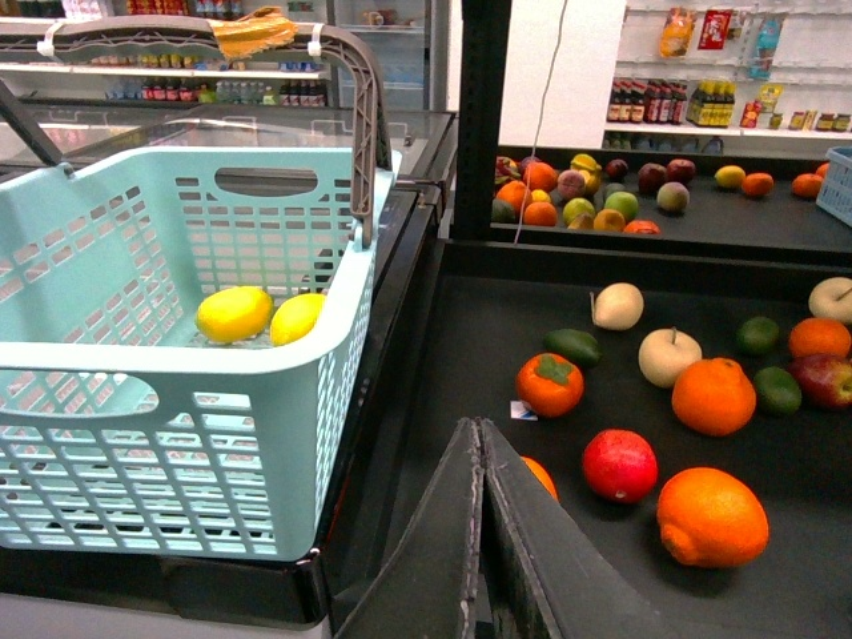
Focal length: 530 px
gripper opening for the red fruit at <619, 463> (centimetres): 8
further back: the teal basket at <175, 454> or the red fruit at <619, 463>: red fruit
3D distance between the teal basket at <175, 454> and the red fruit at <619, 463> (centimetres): 44
